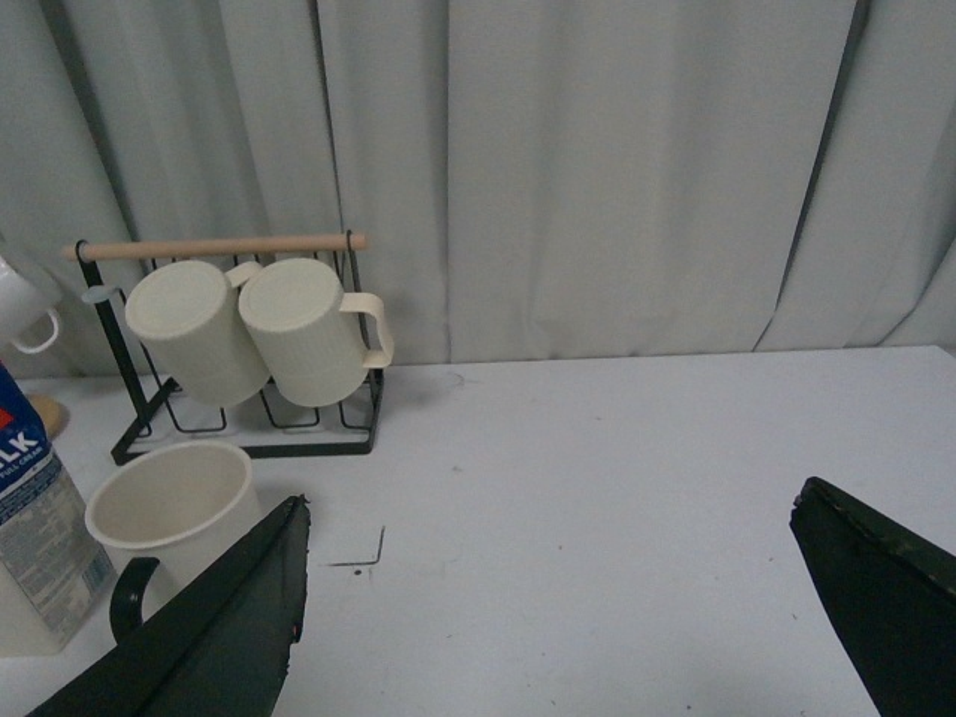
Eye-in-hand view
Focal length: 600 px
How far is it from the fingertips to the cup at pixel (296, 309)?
About 35.8 cm.
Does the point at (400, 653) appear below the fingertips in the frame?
Yes.
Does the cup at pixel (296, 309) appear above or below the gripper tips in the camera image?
Above.
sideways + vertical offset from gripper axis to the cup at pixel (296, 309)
13.9 cm left, 10.9 cm down.
